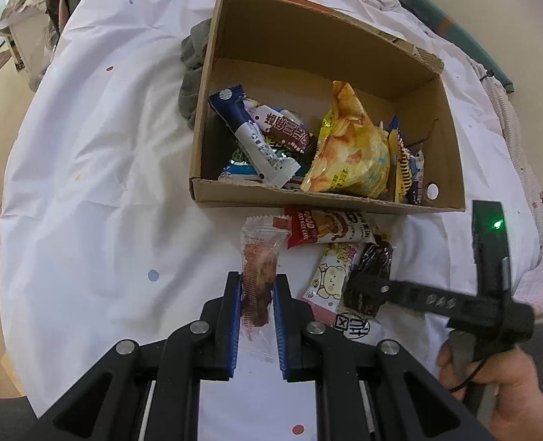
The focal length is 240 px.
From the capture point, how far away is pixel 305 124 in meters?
0.26

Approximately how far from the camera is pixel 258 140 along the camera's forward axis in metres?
0.17

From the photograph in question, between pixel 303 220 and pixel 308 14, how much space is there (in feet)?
0.67

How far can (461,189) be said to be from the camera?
8.50 inches

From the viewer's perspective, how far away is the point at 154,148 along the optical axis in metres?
0.22

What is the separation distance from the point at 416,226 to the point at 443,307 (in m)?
0.18

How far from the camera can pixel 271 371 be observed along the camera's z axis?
0.596 feet

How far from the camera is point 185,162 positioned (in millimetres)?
225

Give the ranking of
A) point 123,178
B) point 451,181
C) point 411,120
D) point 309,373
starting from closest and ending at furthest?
point 309,373 → point 123,178 → point 451,181 → point 411,120

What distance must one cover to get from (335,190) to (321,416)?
0.15m

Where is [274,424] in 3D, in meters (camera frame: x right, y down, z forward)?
(0.006, 0.183, 0.161)

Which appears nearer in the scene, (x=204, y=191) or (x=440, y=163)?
(x=204, y=191)

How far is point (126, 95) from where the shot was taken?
0.739ft

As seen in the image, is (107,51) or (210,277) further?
(107,51)

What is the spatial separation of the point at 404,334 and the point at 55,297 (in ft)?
1.18

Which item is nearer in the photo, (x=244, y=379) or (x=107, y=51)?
(x=244, y=379)

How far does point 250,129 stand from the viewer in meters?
0.17

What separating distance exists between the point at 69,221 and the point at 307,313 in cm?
22.0

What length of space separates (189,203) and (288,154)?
9.9cm

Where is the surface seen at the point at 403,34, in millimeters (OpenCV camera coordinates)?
(435, -586, 519)

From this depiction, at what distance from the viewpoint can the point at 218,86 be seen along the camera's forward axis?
0.24 metres

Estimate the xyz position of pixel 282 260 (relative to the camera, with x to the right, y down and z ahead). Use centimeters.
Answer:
(1.1, 3.6, 22.2)

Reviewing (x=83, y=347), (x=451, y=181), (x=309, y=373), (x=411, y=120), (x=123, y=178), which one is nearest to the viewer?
(x=309, y=373)
